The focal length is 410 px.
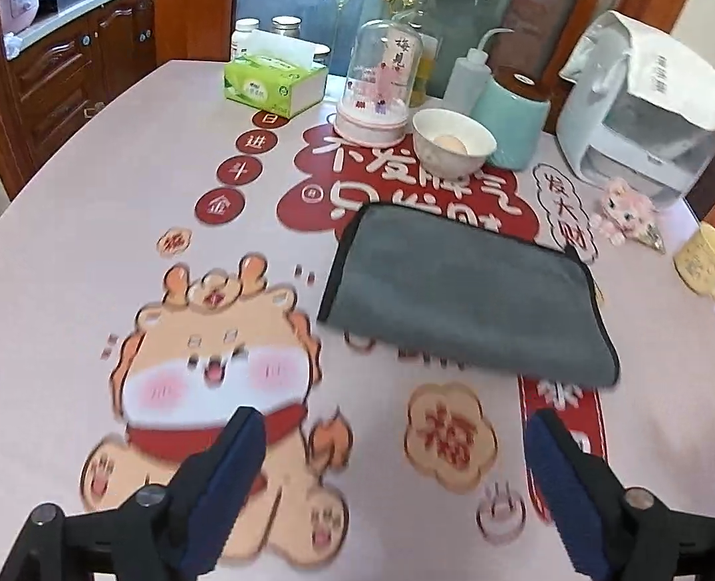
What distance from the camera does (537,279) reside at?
422 millimetres

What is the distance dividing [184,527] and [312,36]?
786 millimetres

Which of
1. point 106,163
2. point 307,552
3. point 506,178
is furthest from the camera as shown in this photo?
point 506,178

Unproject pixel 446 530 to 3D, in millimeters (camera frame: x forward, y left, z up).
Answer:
(263, -64, -179)

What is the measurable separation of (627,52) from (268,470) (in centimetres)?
66.2

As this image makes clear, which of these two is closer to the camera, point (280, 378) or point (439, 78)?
point (280, 378)

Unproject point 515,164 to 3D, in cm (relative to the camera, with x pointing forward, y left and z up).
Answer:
(55.6, -23.1, 19.0)

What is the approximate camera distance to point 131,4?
124.3 cm

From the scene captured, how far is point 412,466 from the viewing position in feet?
0.960

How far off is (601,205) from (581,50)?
28.0 centimetres

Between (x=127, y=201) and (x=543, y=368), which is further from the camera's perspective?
(x=127, y=201)

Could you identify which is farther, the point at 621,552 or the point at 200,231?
the point at 200,231

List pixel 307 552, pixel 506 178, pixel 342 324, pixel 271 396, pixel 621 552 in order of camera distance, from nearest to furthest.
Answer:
pixel 621 552 → pixel 307 552 → pixel 271 396 → pixel 342 324 → pixel 506 178

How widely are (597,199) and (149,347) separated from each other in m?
0.664

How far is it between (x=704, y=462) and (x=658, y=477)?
0.307ft

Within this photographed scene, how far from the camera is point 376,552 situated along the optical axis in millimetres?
248

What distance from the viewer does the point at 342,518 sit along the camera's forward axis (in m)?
0.261

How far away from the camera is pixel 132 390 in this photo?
0.293 metres

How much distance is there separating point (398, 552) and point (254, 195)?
385 mm

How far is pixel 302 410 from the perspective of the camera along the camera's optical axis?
1.011ft

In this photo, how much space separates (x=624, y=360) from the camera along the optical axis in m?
0.386

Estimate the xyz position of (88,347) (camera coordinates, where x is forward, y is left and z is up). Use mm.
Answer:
(306, 242, -48)

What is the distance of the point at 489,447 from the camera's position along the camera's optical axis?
1.016 ft
